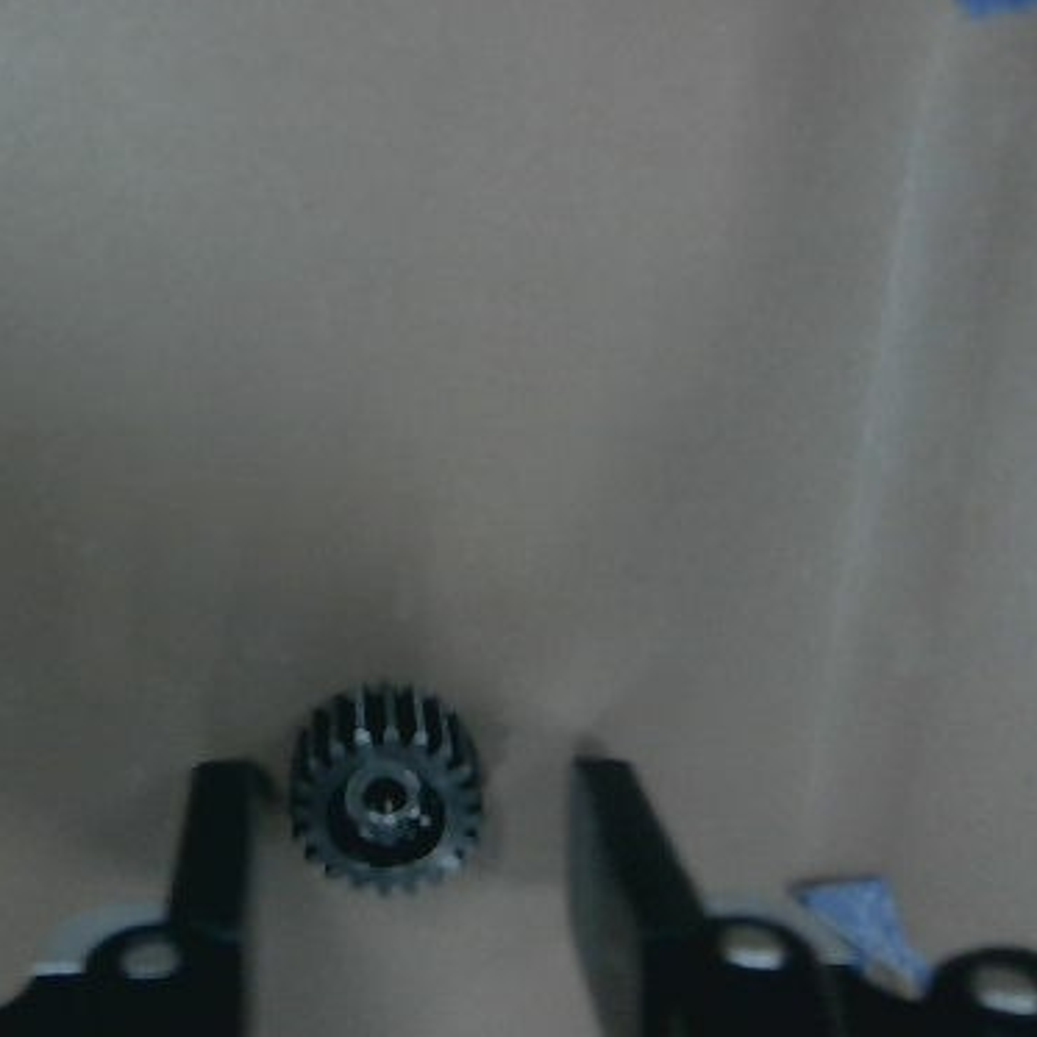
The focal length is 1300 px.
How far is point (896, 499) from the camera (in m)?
0.153
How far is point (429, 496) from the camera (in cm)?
15.3
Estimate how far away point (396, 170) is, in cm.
14.1
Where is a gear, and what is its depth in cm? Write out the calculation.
Location: (387, 785)
Edges: (385, 685), (385, 891)
Span in pixels = 891 - 685 = 206 px
Real span: about 2.5 cm
Distance = focal length * real span / span in pixels = 1300 * 2.5 / 206 = 15.8 cm
